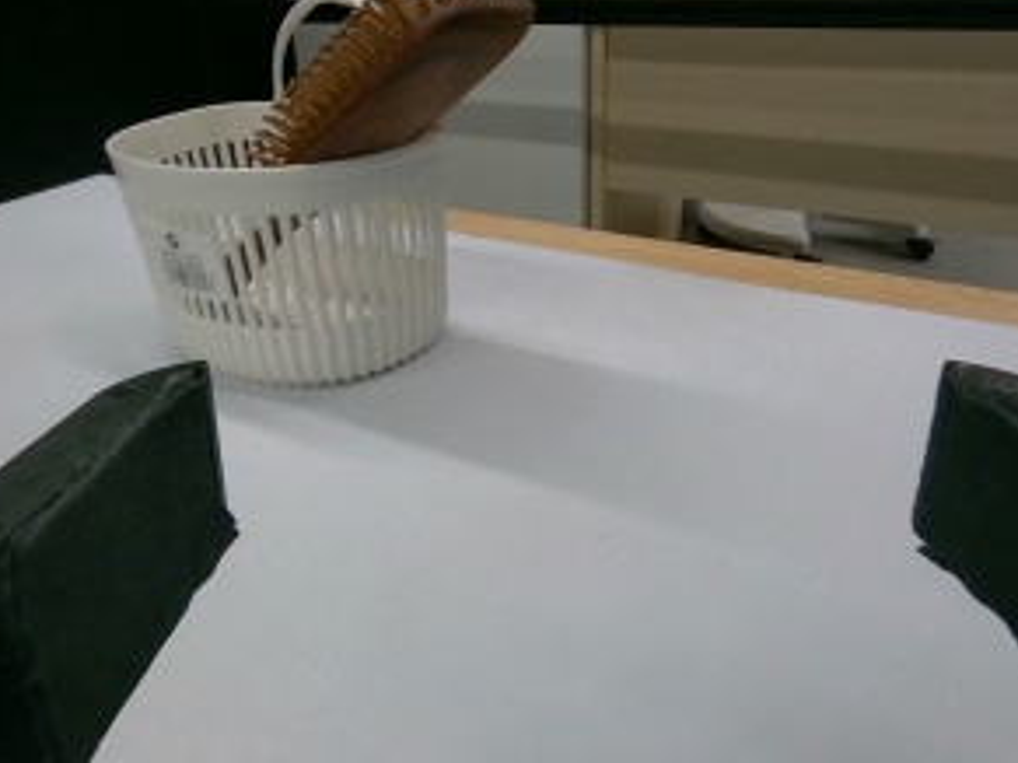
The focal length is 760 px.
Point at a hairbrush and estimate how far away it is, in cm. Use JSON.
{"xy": [421, 43], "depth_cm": 25.1}
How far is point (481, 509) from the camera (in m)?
0.26
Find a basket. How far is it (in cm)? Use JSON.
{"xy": [295, 257], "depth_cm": 30.2}
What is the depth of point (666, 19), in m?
1.06
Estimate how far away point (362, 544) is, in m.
0.25
